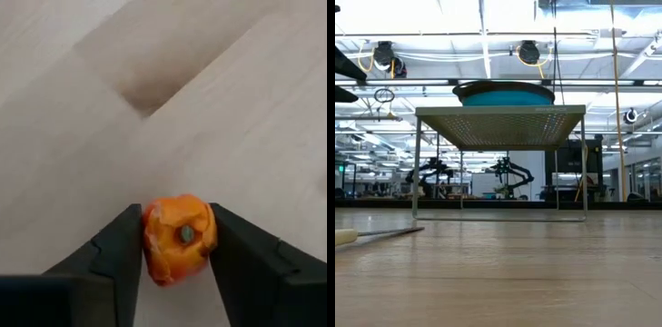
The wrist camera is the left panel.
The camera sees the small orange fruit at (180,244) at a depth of 89 mm.
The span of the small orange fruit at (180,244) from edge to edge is 22 mm.
